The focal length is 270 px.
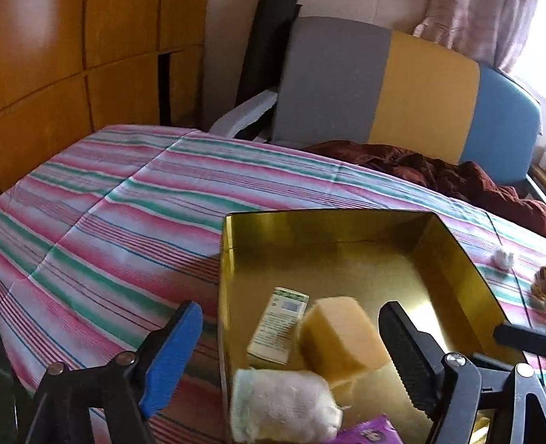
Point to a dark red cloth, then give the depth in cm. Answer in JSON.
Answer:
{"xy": [443, 173], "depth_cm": 76.6}

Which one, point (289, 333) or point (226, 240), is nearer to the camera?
point (289, 333)

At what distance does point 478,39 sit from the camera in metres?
0.681

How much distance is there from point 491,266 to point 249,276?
0.376 m

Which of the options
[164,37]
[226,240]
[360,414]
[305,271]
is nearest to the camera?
[360,414]

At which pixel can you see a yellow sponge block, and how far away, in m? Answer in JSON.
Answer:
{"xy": [341, 337], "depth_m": 0.174}

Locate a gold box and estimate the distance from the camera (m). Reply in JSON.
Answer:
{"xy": [455, 265], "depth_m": 0.273}

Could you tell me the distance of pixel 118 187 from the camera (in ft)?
1.307

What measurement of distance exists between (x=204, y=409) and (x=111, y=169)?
1.460ft

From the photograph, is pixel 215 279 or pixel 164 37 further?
pixel 164 37

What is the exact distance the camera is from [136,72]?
0.794 m

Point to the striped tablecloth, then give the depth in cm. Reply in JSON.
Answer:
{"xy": [94, 230], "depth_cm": 31.8}

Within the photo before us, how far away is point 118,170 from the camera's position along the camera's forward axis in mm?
439

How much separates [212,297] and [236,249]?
0.068 metres

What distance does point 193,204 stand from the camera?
0.375 meters

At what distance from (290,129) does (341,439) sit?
1.017 metres

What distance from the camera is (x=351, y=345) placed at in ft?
0.552

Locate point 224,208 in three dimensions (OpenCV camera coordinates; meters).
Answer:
(-0.069, -0.019, 0.374)

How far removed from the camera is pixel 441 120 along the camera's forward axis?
80.8 centimetres

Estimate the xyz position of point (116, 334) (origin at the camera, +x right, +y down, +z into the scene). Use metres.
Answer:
(-0.156, 0.108, 0.214)

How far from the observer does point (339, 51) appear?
831mm

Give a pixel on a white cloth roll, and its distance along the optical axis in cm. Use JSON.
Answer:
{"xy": [282, 407], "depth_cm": 14.5}

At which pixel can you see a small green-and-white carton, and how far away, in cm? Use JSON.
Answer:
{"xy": [279, 324], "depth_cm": 20.7}
